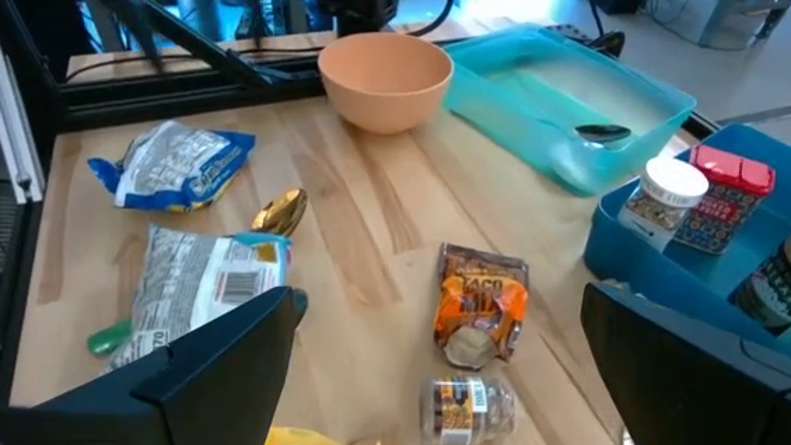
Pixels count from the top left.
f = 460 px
A tool is carried from the orange snack packet at <482, 304> straight over to the small can at <739, 177>. Does it head left or right in the picture?
right
After a quarter turn clockwise, is the orange snack packet at <482, 304> below or above the small can at <739, 177>?
above
If you read the image row by row starting at the top edge, which of the small can at <739, 177> or the orange snack packet at <482, 304> comes up first?
the small can
